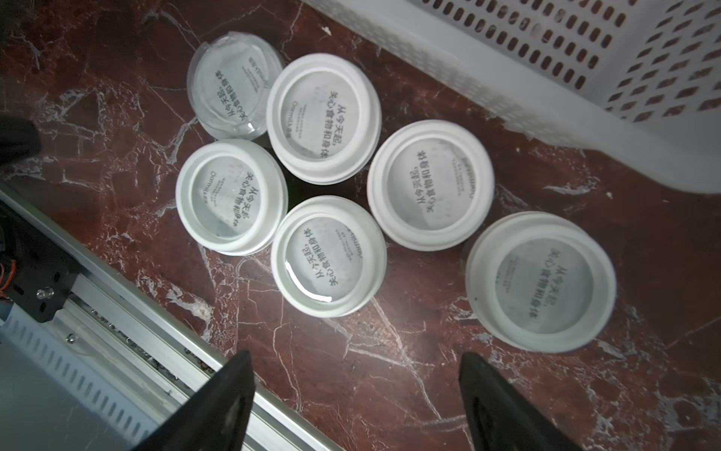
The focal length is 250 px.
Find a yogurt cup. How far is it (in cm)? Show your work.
Pixel: (324, 104)
Edges: (267, 119), (380, 119)
Span in the image = 380 - 267 = 113 px
Actual span ≈ 6.8 cm
Depth = focal length * actual span / span in the image = 250 * 6.8 / 113 = 15.0 cm
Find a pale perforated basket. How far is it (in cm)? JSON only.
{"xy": [592, 74], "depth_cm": 19.0}
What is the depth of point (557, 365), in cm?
20.7
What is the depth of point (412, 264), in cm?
22.1
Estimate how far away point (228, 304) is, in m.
0.248
